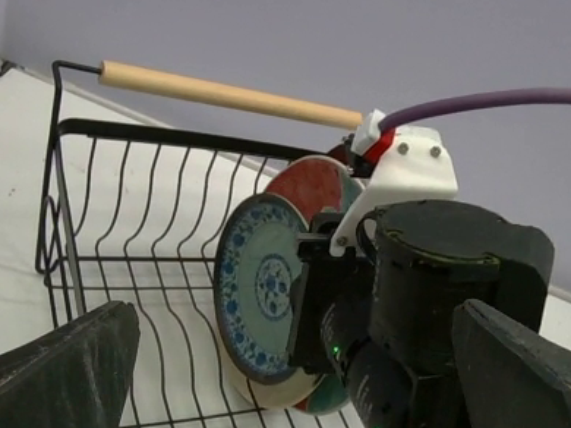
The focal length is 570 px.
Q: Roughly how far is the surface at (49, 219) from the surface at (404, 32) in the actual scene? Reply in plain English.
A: The vector from the surface at (49, 219) to the surface at (404, 32) has a length of 17.6 inches.
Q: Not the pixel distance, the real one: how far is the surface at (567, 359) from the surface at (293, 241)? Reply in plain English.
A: The surface at (567, 359) and the surface at (293, 241) sit about 14.0 inches from each other.
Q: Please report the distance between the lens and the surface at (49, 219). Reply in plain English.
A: The range from the camera to the surface at (49, 219) is 22.3 inches.
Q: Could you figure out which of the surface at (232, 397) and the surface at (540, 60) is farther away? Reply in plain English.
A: In this photo, of the surface at (232, 397) and the surface at (540, 60), the more distant one is the surface at (540, 60).
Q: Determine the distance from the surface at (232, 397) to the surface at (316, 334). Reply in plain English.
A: As the crow flies, the surface at (232, 397) to the surface at (316, 334) is 7.5 inches.
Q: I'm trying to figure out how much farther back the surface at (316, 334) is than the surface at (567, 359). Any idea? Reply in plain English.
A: Compared with the surface at (567, 359), the surface at (316, 334) is farther from the lens by 9.3 inches.
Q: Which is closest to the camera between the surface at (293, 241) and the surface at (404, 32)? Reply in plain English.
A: Between the surface at (293, 241) and the surface at (404, 32), the one more in the foreground is the surface at (293, 241).
